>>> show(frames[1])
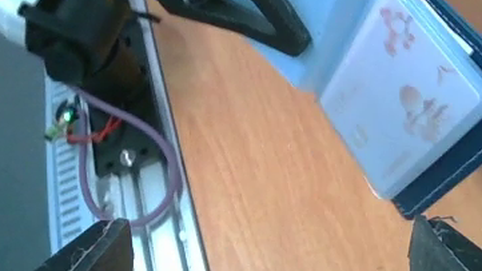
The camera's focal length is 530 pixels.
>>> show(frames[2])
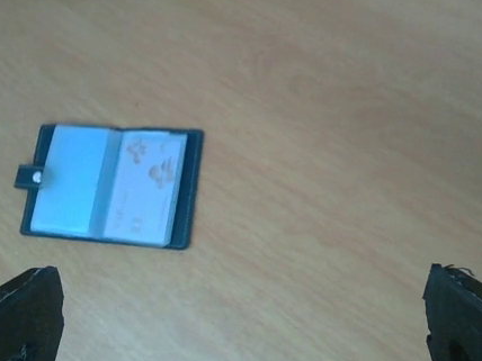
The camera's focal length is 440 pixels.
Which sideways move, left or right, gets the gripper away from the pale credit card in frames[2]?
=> right
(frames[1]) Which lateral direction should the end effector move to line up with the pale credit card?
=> right
